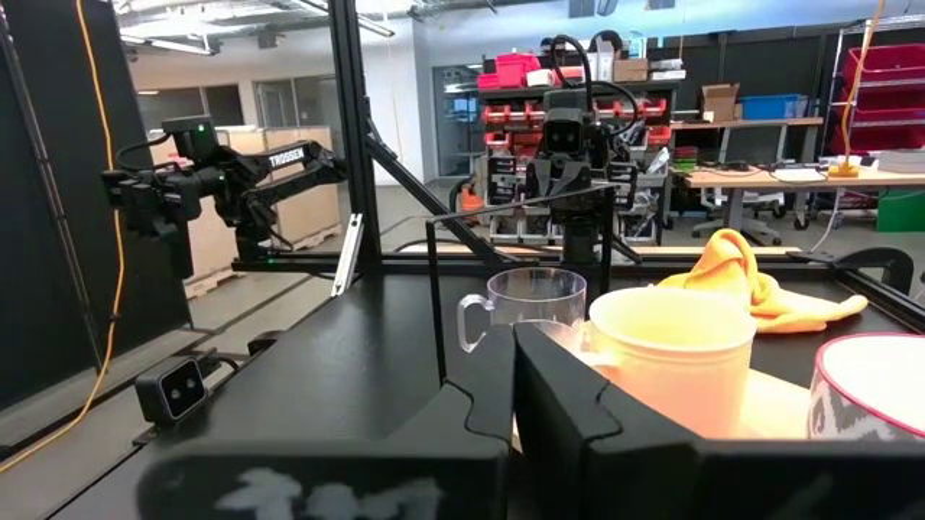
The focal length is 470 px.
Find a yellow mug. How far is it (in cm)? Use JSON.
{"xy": [672, 334], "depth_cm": 28.7}
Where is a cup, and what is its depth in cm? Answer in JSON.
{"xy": [531, 286], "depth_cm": 36.3}
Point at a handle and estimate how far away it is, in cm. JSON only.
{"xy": [473, 298], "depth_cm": 33.2}
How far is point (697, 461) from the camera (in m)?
0.035
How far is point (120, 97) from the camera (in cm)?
219.5
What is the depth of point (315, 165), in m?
0.856
